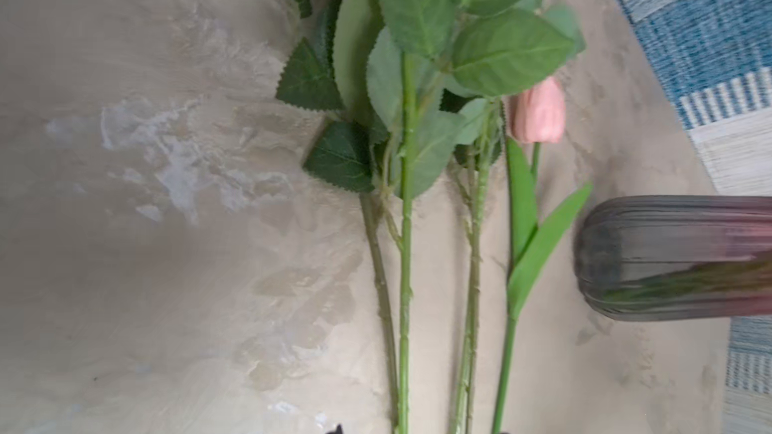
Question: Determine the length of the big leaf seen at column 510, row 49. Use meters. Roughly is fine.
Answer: 0.05 m

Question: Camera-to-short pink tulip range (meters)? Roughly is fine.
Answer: 0.22 m

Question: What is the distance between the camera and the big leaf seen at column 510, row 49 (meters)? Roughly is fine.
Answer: 0.14 m

